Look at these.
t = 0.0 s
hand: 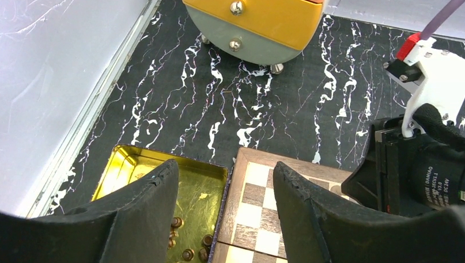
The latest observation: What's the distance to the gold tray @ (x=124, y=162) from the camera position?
0.381 m

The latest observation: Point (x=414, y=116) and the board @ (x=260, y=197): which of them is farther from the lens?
The board @ (x=260, y=197)

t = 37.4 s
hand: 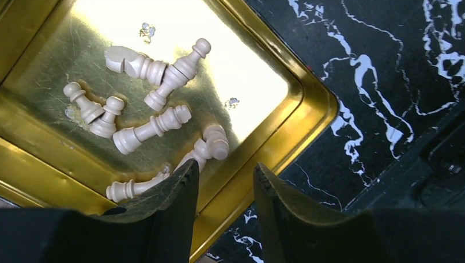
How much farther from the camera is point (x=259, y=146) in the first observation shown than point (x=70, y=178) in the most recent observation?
0.238 m

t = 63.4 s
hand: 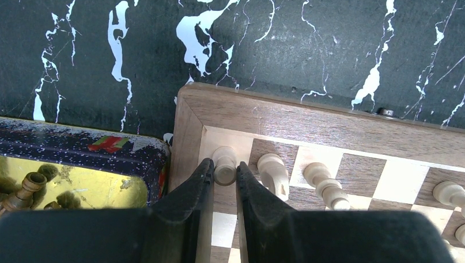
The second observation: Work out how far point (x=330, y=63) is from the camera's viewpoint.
0.201 m

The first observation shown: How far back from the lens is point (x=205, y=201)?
0.371 m

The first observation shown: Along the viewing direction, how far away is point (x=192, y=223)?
0.355 m

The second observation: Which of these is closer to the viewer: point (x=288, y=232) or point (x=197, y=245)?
Point (x=288, y=232)

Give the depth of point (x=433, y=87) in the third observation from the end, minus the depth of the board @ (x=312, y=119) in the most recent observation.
0.033 m

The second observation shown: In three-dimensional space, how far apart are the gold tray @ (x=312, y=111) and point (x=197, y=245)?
0.124 m

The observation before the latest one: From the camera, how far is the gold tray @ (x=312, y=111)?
0.177 m

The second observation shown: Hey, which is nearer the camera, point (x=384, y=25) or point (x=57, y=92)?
Point (x=57, y=92)

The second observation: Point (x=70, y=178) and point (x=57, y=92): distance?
0.064 m

